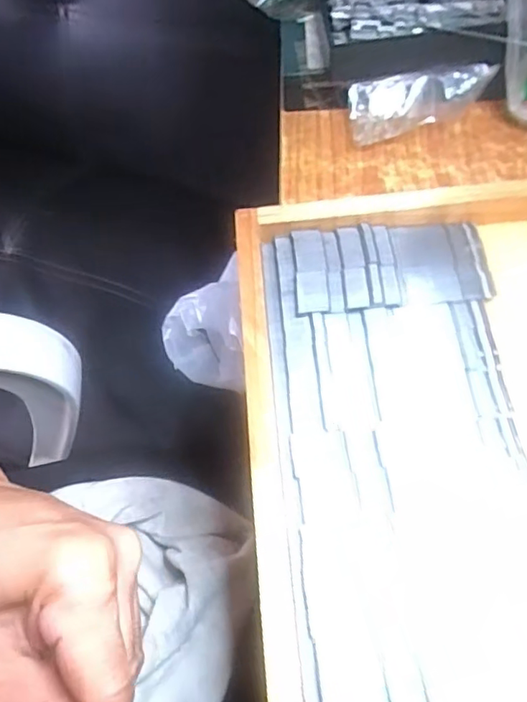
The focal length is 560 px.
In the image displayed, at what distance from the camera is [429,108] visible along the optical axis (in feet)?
1.119

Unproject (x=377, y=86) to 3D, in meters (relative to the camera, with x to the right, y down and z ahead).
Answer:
(0.071, -0.165, 0.348)

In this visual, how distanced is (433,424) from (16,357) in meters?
0.337

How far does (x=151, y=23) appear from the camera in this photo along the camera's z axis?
0.701m

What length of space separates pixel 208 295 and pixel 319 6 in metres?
0.322

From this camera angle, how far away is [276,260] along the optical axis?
0.997 feet

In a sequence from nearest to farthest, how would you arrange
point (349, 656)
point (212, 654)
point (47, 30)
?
point (349, 656)
point (212, 654)
point (47, 30)

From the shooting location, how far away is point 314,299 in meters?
0.285

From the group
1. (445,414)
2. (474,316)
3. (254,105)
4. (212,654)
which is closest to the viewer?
(445,414)

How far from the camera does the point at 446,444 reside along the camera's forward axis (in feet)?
0.821

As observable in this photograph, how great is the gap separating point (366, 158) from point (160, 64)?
517 mm

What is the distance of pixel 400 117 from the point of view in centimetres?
34.5

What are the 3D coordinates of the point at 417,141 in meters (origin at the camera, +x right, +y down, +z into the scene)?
(0.099, -0.134, 0.357)

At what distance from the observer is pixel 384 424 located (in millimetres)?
255

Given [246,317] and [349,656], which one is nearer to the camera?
[349,656]

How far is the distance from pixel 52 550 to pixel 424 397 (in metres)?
0.172

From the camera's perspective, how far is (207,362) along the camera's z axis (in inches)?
27.60

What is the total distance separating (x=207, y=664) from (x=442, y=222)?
279 mm

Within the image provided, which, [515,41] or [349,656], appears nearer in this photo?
[349,656]

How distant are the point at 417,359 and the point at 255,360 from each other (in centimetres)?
7.9

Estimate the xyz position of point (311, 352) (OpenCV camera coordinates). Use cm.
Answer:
(2.4, 0.1, 27.5)

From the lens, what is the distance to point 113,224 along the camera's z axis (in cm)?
88.9

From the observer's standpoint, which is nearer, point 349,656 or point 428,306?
point 349,656
